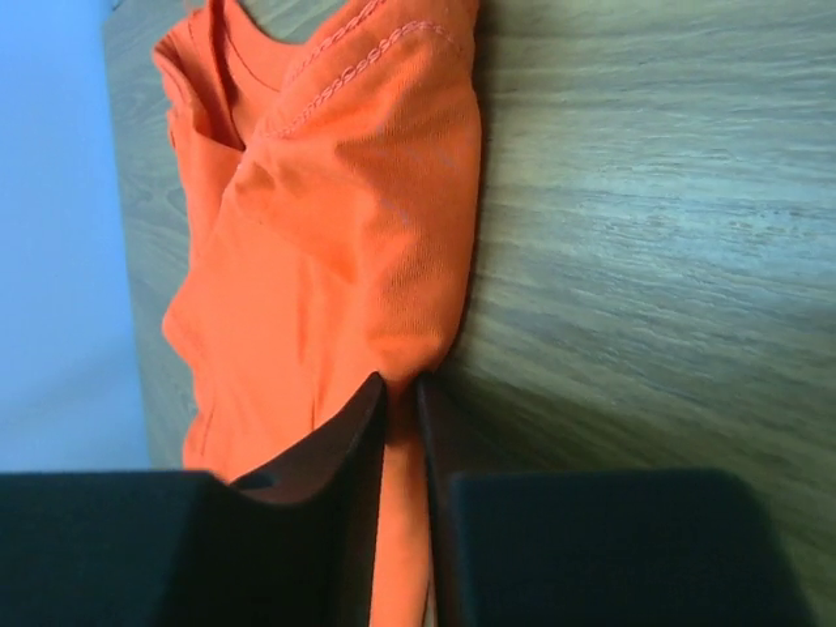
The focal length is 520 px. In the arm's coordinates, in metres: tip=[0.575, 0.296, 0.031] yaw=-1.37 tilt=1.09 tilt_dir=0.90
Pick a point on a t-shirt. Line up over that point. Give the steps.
T-shirt: at (329, 149)
Where the gripper would land: (423, 379)
Error right in the picture: about 0.000 m
Error up in the picture: about 0.063 m
Picture right, in the arm's axes = (cos(yaw), sin(yaw)) = (cos(-1.37), sin(-1.37)) = (0.199, -0.980)
Picture up, in the arm's axes = (-sin(yaw), cos(yaw)) = (0.980, 0.199)
Move = error right * picture right + error up * picture up = 0.000 * (0.199, -0.980) + 0.063 * (0.980, 0.199) = (0.062, 0.013) m
New position = tip + move = (0.575, 0.296) + (0.062, 0.013) = (0.637, 0.309) m
Distance to move = sqrt(0.062^2 + 0.013^2) = 0.063 m
Lined up before moving (within 0.02 m)? 0.063 >= 0.02, so no
